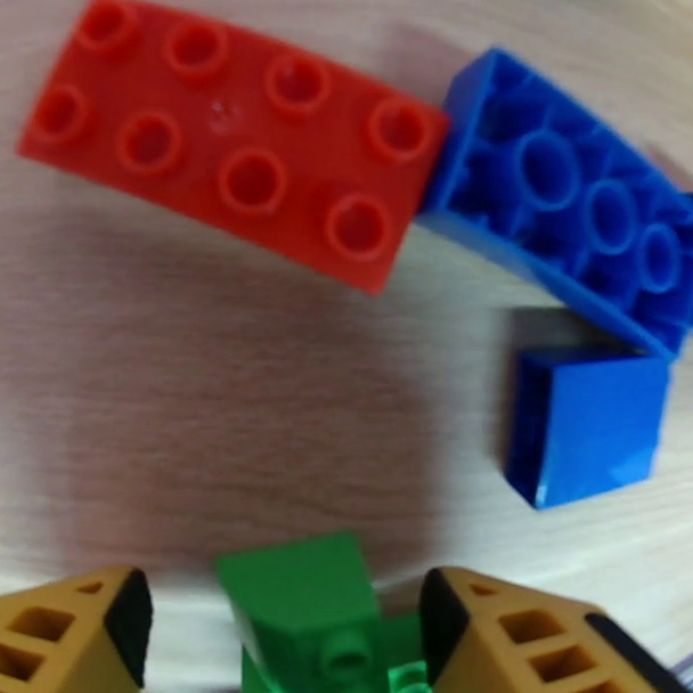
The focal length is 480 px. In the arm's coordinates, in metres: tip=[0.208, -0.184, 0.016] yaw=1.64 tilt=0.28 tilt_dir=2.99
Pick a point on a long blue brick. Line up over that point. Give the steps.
Long blue brick: at (563, 218)
Going straight down, the gripper lands at: (293, 591)
Gap right in the picture ≈ 0.044 m
Gap up in the picture ≈ 0.075 m
Picture right, in the arm's axes = (cos(yaw), sin(yaw)) = (cos(1.64), sin(1.64)) = (-0.069, 0.998)
Picture up, in the arm's axes = (-sin(yaw), cos(yaw)) = (-0.998, -0.069)
Move = gap right · picture right + gap up · picture up = 0.044 · (-0.069, 0.998) + 0.075 · (-0.998, -0.069) = (-0.078, 0.039) m
Target = tip + move = (0.208, -0.184) + (-0.078, 0.039) = (0.130, -0.145) m
Length of the move = √((-0.078)² + 0.039²) = 0.087 m
Lined up before moving (within 0.02 m)? 0.087 ≥ 0.02, so no
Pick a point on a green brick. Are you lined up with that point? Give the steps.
Green brick: at (301, 593)
Going straight down, the gripper lands at: (293, 591)
Gap right in the picture ≈ 0.000 m
Gap up in the picture ≈ 0.005 m
Picture right, in the arm's axes = (cos(yaw), sin(yaw)) = (cos(1.64), sin(1.64)) = (-0.069, 0.998)
Picture up, in the arm's axes = (-sin(yaw), cos(yaw)) = (-0.998, -0.069)
Move = gap right · picture right + gap up · picture up = 0.000 · (-0.069, 0.998) + 0.005 · (-0.998, -0.069) = (-0.005, 0.000) m
Target = tip + move = (0.208, -0.184) + (-0.005, 0.000) = (0.203, -0.184) m
Length of the move = √((-0.005)² + 0.000²) = 0.005 m
Lined up (within 0.02 m)? 0.005 < 0.02, so yes
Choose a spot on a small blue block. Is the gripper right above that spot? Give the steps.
Small blue block: at (586, 422)
Going straight down, the gripper lands at: (293, 591)
Gap right in the picture ≈ 0.059 m
Gap up in the picture ≈ 0.036 m
Picture right, in the arm's axes = (cos(yaw), sin(yaw)) = (cos(1.64), sin(1.64)) = (-0.069, 0.998)
Picture up, in the arm's axes = (-sin(yaw), cos(yaw)) = (-0.998, -0.069)
Move = gap right · picture right + gap up · picture up = 0.059 · (-0.069, 0.998) + 0.036 · (-0.998, -0.069) = (-0.040, 0.056) m
Target = tip + move = (0.208, -0.184) + (-0.040, 0.056) = (0.168, -0.128) m
Length of the move = √((-0.040)² + 0.056²) = 0.069 m
Lined up (within 0.02 m)? 0.069 ≥ 0.02, so no
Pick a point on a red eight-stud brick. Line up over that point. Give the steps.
Red eight-stud brick: at (233, 171)
Going straight down, the gripper lands at: (293, 591)
Gap right in the picture ≈ -0.011 m
Gap up in the picture ≈ 0.078 m
Picture right, in the arm's axes = (cos(yaw), sin(yaw)) = (cos(1.64), sin(1.64)) = (-0.069, 0.998)
Picture up, in the arm's axes = (-sin(yaw), cos(yaw)) = (-0.998, -0.069)
Move = gap right · picture right + gap up · picture up = -0.011 · (-0.069, 0.998) + 0.078 · (-0.998, -0.069) = (-0.077, -0.016) m
Target = tip + move = (0.208, -0.184) + (-0.077, -0.016) = (0.131, -0.200) m
Length of the move = √((-0.077)² + (-0.016)²) = 0.079 m
Lined up before moving (within 0.02 m)? 0.079 ≥ 0.02, so no
